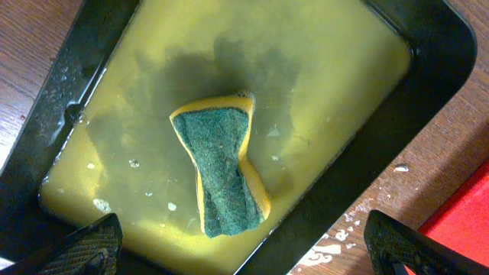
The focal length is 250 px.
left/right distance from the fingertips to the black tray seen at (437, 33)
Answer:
113 mm right.
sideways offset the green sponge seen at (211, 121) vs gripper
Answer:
19 mm left.
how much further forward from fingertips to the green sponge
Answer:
65 mm.
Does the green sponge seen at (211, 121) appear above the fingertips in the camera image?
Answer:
Yes.
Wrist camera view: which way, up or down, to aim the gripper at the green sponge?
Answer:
Up.
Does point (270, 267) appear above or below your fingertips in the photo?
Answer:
Below.
